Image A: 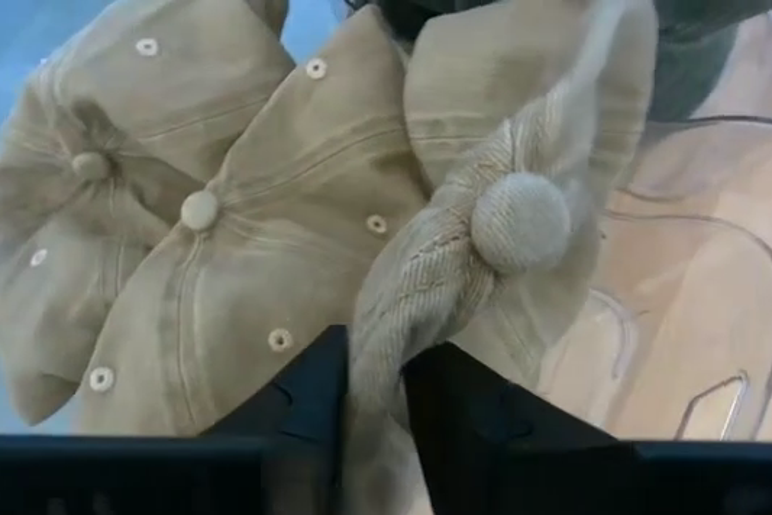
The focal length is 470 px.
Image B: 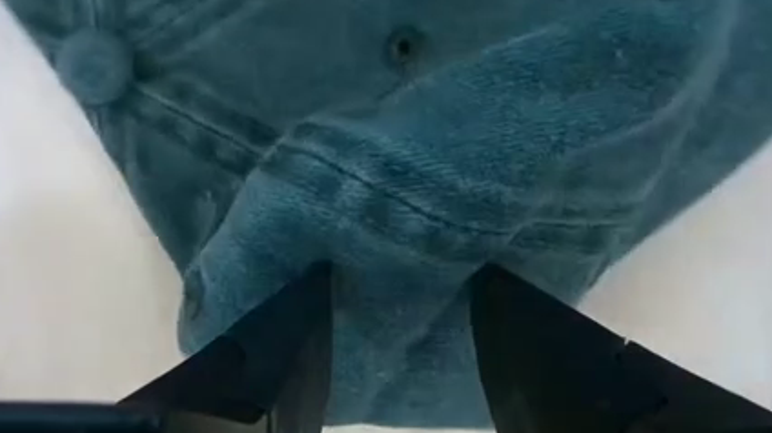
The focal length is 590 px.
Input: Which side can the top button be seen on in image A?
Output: right
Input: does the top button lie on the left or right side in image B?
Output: left
